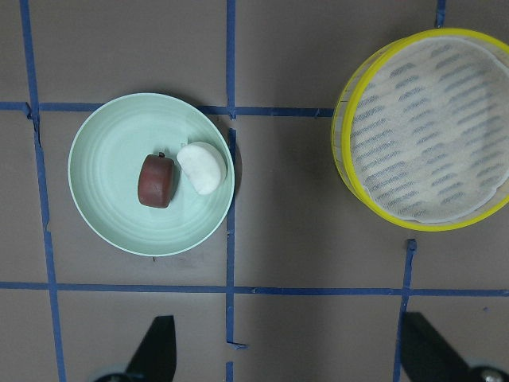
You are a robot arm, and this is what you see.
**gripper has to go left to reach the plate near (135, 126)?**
Yes

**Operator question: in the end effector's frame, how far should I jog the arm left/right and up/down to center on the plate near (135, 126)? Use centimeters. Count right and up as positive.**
(-16, 10)

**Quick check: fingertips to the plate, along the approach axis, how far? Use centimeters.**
30

